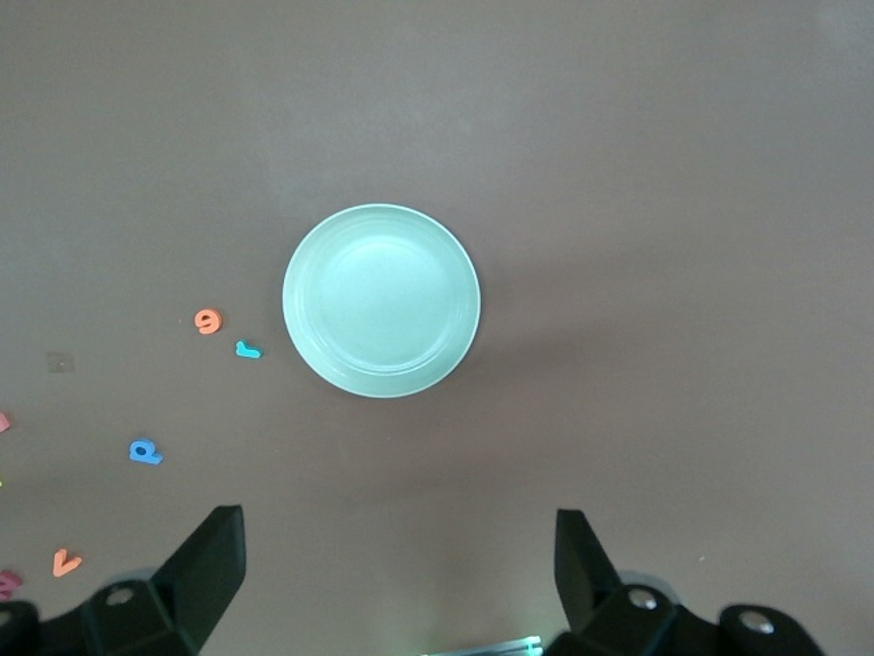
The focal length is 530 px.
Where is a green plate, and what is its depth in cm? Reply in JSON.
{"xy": [381, 299], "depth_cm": 55.5}
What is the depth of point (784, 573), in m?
0.635
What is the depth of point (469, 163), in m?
0.524
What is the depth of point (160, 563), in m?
0.632
